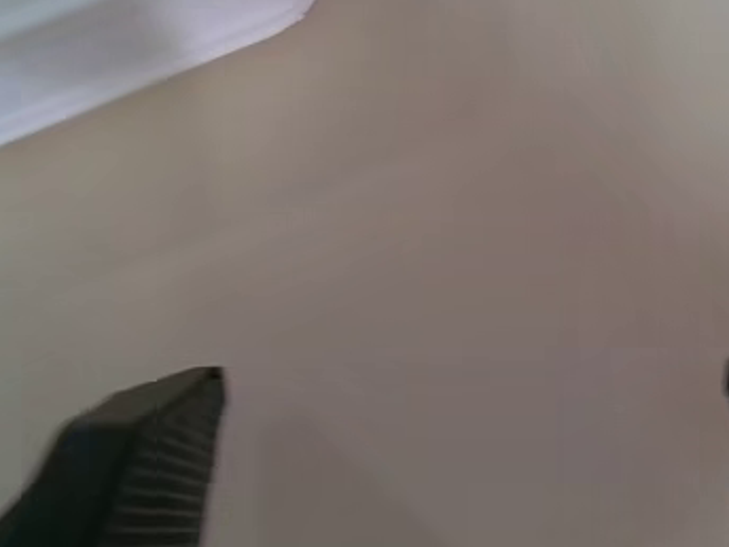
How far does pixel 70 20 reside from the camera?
4.20 inches

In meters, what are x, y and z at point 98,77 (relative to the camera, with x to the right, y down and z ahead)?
(-0.037, -0.027, 0.120)

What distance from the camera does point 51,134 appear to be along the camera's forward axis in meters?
0.13

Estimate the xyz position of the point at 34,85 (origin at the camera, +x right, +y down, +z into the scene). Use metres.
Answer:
(-0.044, -0.025, 0.116)

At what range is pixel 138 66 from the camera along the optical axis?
0.12 m

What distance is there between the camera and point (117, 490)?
0.07 meters

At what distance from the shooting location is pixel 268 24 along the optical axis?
0.12m

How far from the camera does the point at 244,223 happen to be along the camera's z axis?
0.407ft

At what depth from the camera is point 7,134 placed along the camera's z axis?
12.4 cm

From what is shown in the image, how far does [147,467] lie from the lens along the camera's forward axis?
0.244ft

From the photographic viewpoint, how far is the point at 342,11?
13.2 centimetres

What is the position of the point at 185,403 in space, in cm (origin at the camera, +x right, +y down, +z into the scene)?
(-1.8, 1.3, 8.5)
